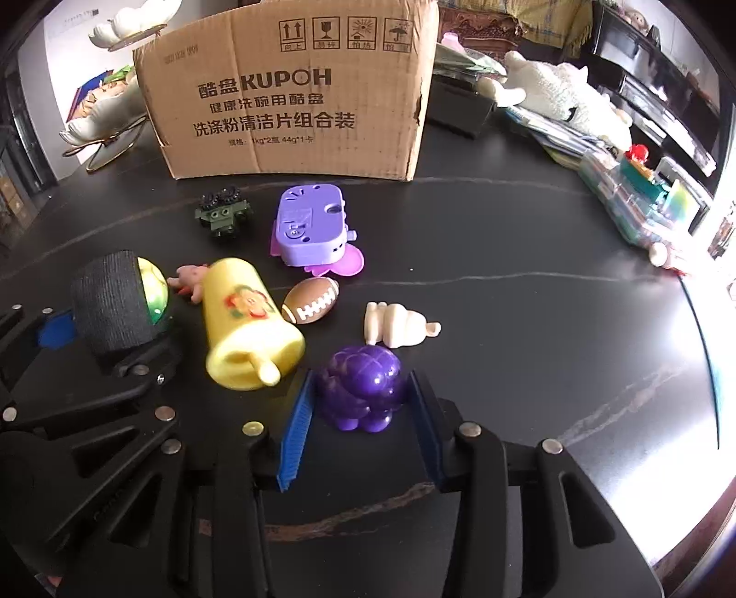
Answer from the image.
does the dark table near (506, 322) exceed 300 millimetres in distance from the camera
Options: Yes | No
No
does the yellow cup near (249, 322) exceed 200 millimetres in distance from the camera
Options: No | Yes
No
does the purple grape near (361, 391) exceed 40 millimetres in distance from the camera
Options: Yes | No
Yes
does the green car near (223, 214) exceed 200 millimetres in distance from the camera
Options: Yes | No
No
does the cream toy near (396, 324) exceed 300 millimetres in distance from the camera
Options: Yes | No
No
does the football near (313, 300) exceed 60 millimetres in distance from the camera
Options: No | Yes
Yes
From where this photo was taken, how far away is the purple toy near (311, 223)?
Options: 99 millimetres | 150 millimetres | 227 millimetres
150 millimetres
